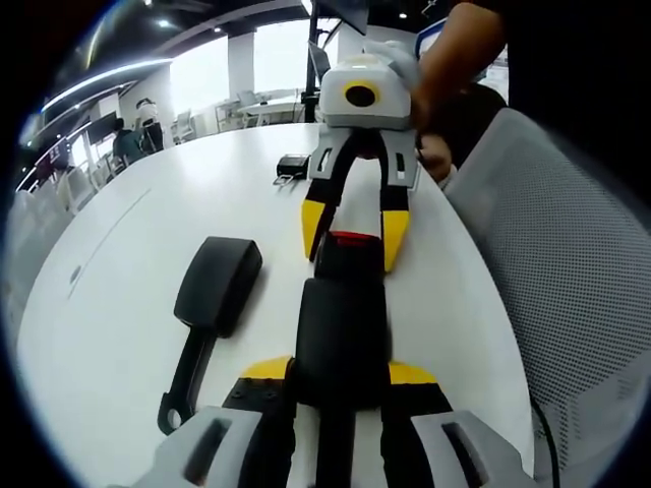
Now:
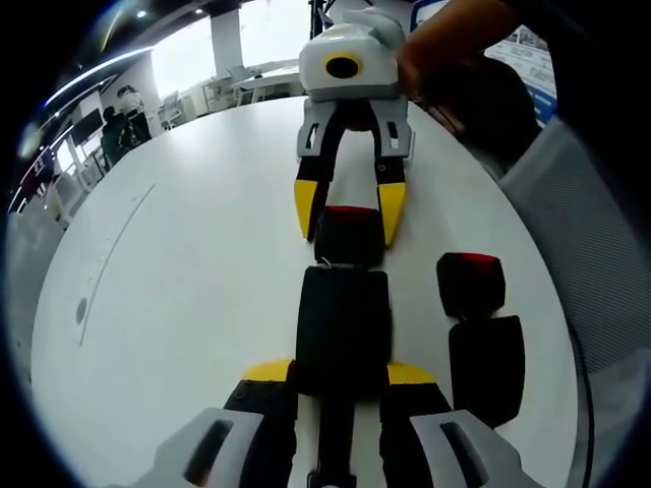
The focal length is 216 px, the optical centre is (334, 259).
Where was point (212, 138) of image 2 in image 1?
[201, 157]
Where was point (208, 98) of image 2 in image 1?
[219, 119]
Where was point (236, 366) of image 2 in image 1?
[158, 304]
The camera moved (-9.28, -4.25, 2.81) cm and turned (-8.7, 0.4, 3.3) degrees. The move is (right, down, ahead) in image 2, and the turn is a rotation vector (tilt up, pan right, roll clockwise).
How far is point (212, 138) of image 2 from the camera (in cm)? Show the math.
Same point in image 1: (201, 157)
Lens distortion: too large to triangulate
Estimated depth ≈ 33.8 cm
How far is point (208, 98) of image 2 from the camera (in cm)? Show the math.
Same point in image 1: (219, 119)
Lens distortion: too large to triangulate
Estimated depth ≈ 260.6 cm
